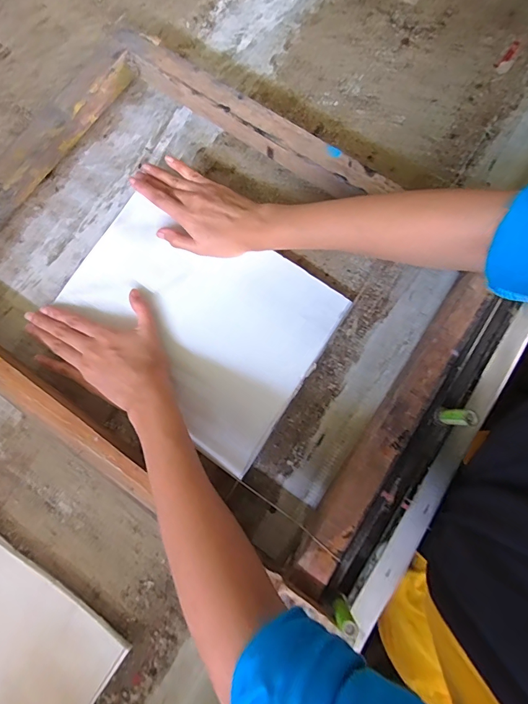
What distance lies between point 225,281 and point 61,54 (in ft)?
1.245

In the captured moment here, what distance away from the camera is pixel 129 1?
18.69 inches

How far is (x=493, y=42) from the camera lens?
1.646 feet

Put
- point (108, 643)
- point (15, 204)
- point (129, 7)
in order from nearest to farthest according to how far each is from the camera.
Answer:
point (108, 643)
point (15, 204)
point (129, 7)

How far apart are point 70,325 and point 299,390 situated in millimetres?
246

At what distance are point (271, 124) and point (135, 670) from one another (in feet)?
1.797

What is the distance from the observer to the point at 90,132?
0.451 m

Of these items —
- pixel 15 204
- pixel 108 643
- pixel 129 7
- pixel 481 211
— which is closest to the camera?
pixel 481 211

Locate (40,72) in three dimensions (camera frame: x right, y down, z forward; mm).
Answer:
(-285, -358, 455)

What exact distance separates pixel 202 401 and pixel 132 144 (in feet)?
1.045

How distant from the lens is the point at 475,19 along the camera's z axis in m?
0.498

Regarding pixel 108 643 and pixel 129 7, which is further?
pixel 129 7

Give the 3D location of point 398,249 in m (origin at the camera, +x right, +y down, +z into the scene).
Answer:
(0.113, -0.089, 0.345)

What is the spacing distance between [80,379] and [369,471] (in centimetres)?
28.8

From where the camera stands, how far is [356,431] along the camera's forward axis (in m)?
0.431

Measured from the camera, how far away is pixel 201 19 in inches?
18.87

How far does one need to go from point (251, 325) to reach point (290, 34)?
390mm

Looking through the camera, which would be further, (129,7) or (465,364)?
(129,7)

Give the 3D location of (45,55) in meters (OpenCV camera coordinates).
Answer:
(-0.283, -0.384, 0.459)

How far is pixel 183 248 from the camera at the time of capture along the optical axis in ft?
1.389

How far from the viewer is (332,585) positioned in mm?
382

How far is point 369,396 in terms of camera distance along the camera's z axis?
43.7 cm

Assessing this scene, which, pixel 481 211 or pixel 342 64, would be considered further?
pixel 342 64
